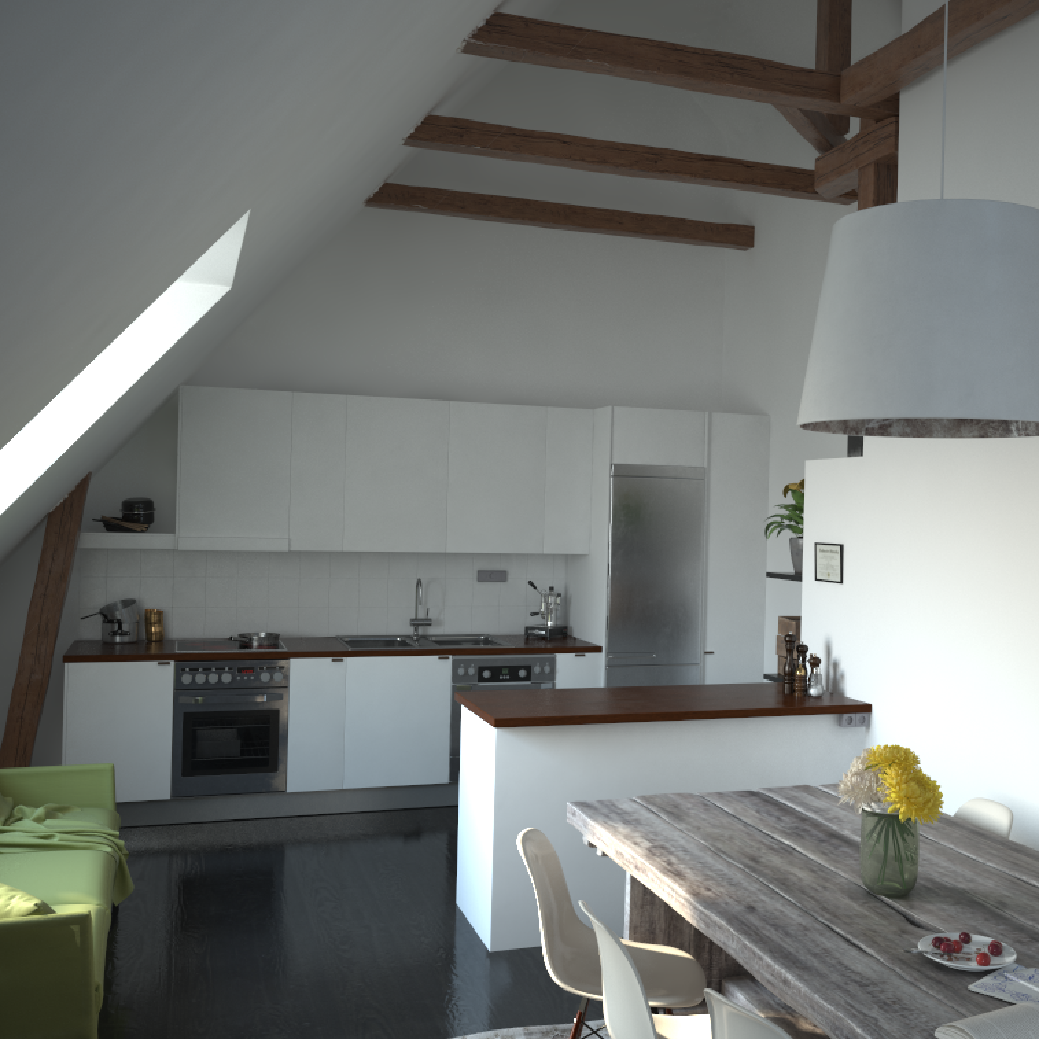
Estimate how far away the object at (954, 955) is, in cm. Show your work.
Edges: (930, 954), (978, 954)
Real size ≈ 10.3 cm
Apparent size = 978 - 930 = 48 px
Focal length ≈ 1220 px
Depth = focal length * real size / apparent size = 1220 * 10.3 / 48 = 261.8 cm
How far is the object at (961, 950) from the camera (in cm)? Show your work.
Edges: (922, 950), (1010, 950)
Real size ≈ 19.0 cm
Apparent size = 1010 - 922 = 88 px
Depth = focal length * real size / apparent size = 1220 * 19.0 / 88 = 263.4 cm
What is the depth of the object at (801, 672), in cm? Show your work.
Edges: (802, 653), (801, 696)
Real size ≈ 19.7 cm
Apparent size = sqrt((802 - 801)^2 + (696 - 653)^2) = 43 px
Depth = focal length * real size / apparent size = 1220 * 19.7 / 43 = 558.9 cm
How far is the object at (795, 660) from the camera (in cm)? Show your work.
Edges: (791, 633), (791, 695)
Real size ≈ 28.2 cm
Apparent size = 695 - 633 = 62 px
Depth = focal length * real size / apparent size = 1220 * 28.2 / 62 = 554.9 cm
